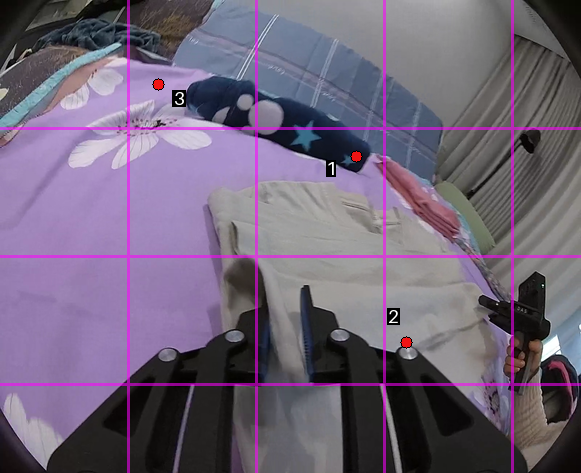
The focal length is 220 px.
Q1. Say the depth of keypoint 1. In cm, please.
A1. 40.2 cm

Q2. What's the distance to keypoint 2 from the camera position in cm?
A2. 17.4 cm

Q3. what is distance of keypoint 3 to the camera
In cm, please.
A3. 34.0 cm

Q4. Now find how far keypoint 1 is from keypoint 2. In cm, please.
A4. 34.3 cm

